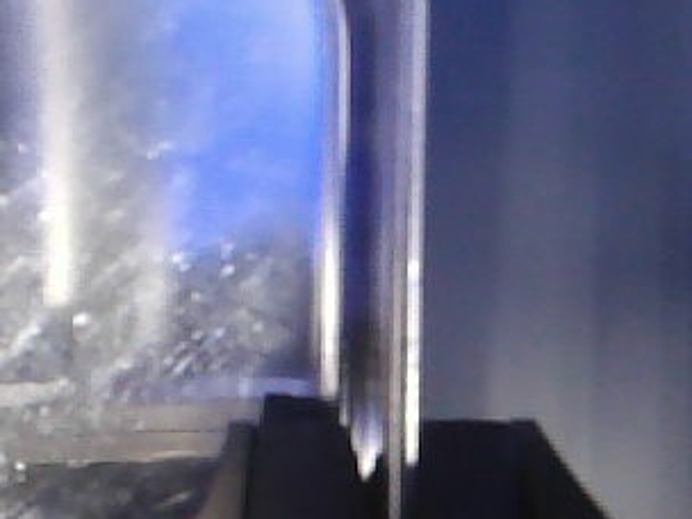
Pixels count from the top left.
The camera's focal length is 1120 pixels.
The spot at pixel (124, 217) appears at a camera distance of 154 mm.
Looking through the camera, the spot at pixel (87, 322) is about 153 mm away.
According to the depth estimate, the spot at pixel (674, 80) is 177 mm from the camera.
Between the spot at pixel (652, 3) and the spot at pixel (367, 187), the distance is 64 mm.
